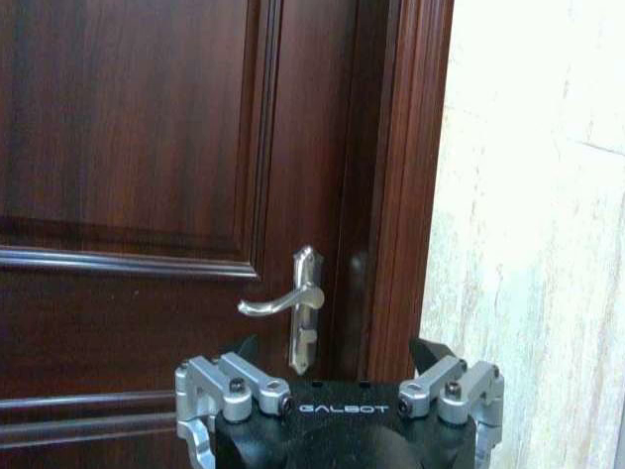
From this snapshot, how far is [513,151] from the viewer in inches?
18.15

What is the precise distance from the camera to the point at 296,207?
47.5 centimetres

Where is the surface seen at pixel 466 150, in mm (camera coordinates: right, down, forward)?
(211, -87, 436)

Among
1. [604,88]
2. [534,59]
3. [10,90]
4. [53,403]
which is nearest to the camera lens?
[10,90]

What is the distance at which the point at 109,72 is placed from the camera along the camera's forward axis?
0.39 m

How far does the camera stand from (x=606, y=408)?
1.882 feet

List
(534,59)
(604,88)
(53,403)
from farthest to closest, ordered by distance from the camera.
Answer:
(604,88), (534,59), (53,403)

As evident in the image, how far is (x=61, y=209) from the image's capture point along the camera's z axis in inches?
15.35

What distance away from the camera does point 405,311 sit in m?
0.41

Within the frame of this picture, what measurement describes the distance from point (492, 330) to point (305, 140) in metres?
0.35

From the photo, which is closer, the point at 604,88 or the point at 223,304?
the point at 223,304

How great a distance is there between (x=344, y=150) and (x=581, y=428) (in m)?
0.56

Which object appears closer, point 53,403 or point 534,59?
point 53,403

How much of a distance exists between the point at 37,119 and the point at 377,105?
407 mm

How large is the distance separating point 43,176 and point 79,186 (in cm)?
3.7

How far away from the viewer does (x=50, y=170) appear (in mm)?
383

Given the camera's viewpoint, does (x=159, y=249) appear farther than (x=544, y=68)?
No

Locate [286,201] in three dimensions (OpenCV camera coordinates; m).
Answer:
(-0.036, -0.036, 0.470)

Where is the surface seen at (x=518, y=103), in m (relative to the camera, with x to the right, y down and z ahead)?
(0.298, -0.142, 0.457)

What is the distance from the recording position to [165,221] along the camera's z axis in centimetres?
42.6

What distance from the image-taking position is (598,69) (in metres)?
0.50

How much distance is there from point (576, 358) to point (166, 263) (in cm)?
66.5

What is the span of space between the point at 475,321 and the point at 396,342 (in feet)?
0.47
